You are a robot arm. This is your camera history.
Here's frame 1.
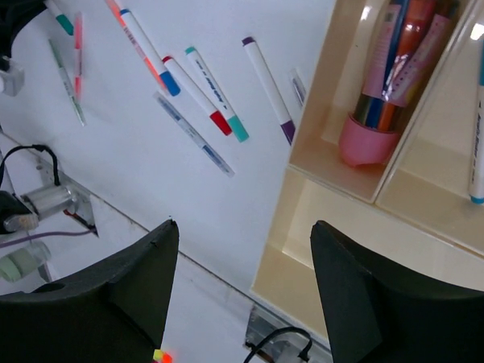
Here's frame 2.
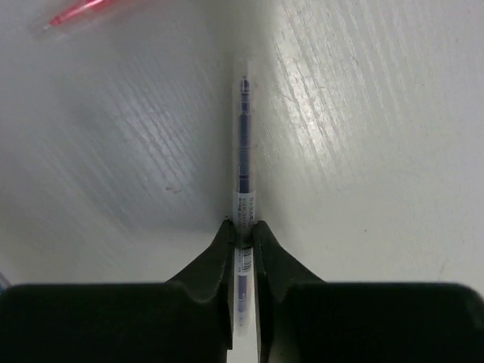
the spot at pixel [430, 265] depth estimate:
16.8 cm
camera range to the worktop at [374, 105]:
12.2 cm
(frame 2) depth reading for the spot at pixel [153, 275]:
16.2 cm
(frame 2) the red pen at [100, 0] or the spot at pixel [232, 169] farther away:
the spot at pixel [232, 169]
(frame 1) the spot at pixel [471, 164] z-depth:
24.5 cm
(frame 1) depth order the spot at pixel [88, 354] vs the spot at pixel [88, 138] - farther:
the spot at pixel [88, 138]
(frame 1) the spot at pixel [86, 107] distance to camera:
54.3 cm
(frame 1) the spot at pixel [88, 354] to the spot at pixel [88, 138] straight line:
58.7 cm
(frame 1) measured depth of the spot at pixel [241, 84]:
34.4 cm
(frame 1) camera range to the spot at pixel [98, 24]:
44.0 cm
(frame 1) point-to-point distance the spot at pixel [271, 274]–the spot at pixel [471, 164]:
22.6 cm
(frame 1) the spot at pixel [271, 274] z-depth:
36.4 cm
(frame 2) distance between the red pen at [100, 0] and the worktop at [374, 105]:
10.3 cm
